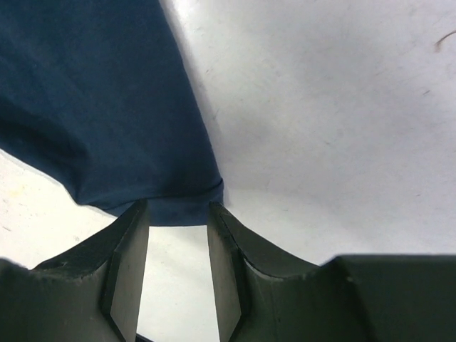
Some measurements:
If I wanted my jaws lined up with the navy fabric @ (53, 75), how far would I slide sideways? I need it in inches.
2.2 inches to the left
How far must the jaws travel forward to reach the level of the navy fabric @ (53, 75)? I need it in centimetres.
approximately 4.1 centimetres
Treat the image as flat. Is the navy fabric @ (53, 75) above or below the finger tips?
above
